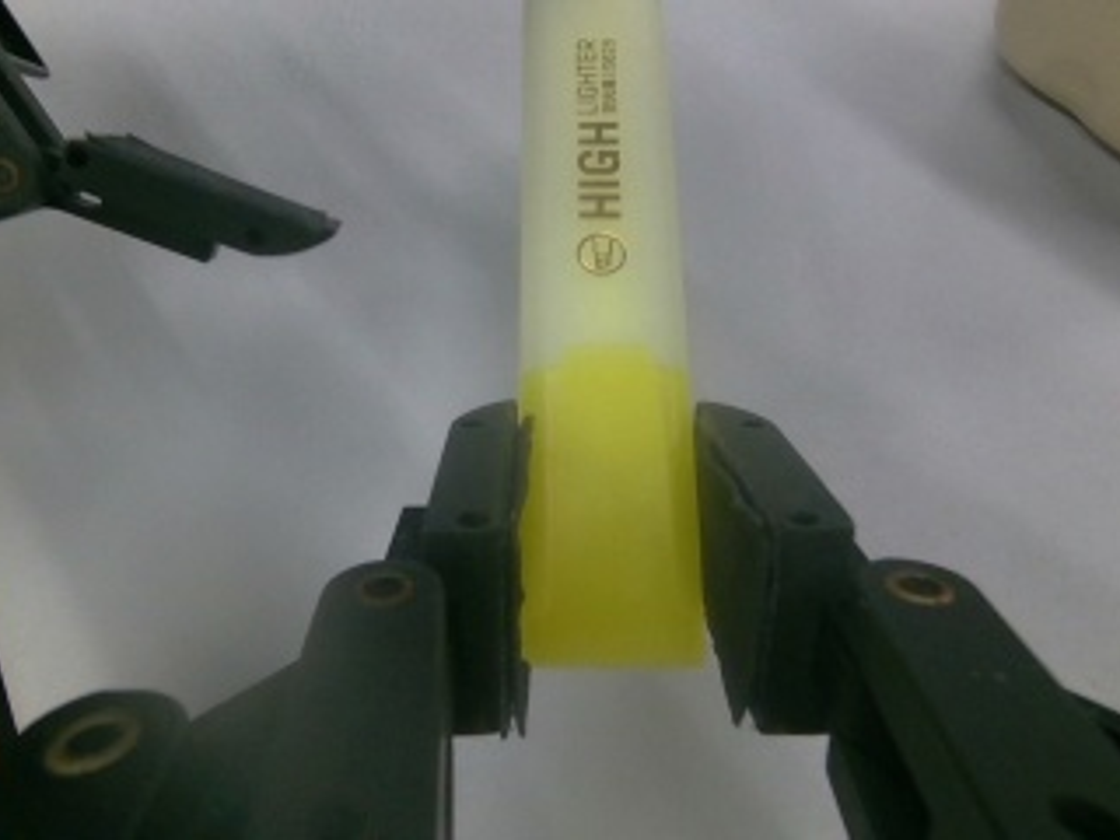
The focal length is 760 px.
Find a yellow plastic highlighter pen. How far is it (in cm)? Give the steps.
Pixel: (607, 351)
Edge pixels: (523, 334), (684, 334)
Span in the image = 684 - 523 = 161 px
Actual span ~ 1.9 cm
Distance = focal length * actual span / span in the image = 760 * 1.9 / 161 = 9.0 cm
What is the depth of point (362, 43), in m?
0.225
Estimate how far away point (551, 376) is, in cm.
8.7
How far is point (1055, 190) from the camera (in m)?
0.166
